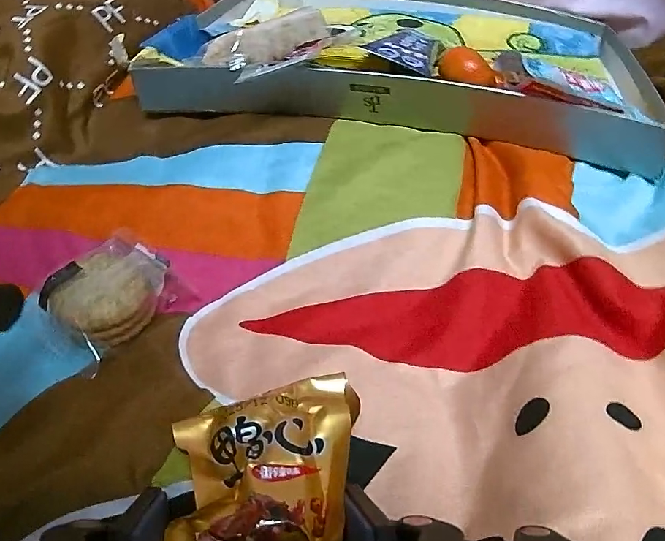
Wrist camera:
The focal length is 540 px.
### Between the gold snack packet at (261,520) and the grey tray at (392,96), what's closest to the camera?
gold snack packet

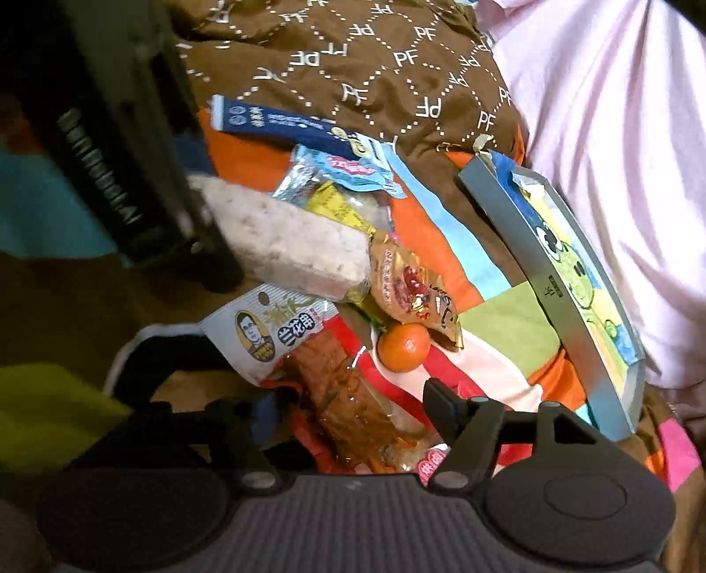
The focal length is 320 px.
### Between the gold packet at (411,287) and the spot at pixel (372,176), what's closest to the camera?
gold packet at (411,287)

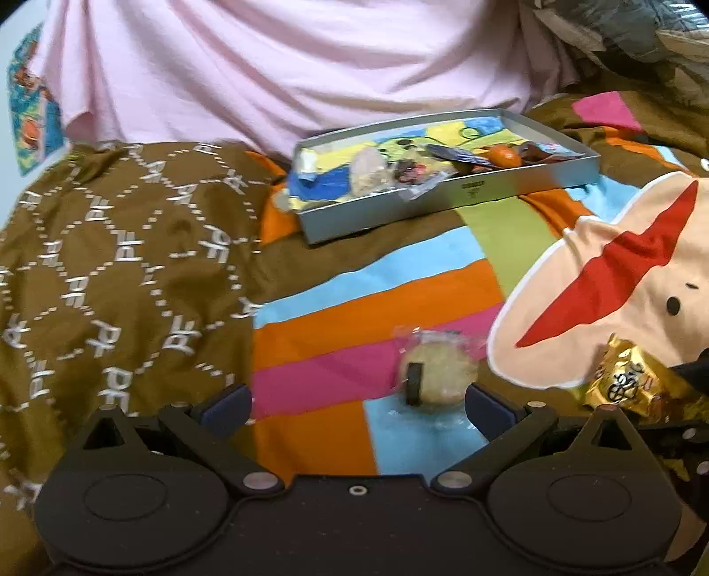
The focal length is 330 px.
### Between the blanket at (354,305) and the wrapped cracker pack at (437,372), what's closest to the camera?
wrapped cracker pack

